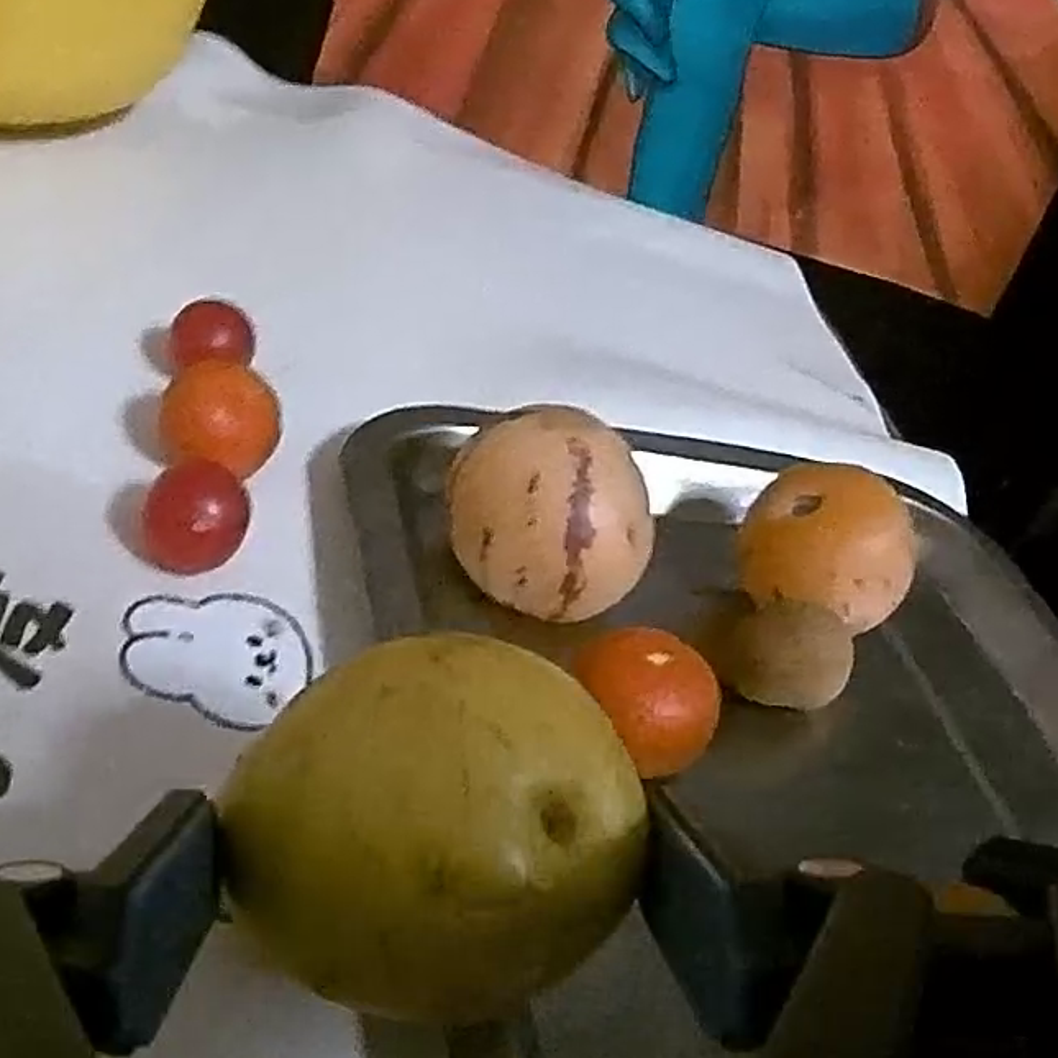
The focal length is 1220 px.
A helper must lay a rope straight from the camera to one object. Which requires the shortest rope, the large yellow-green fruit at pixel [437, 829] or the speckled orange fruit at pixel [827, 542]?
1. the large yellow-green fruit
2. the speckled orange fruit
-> 1
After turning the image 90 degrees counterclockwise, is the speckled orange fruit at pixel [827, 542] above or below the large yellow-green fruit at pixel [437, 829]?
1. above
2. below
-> 1
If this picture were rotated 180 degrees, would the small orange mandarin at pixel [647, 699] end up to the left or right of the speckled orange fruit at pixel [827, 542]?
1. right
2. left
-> 1
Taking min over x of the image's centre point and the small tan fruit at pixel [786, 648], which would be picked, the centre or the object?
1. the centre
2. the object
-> 1
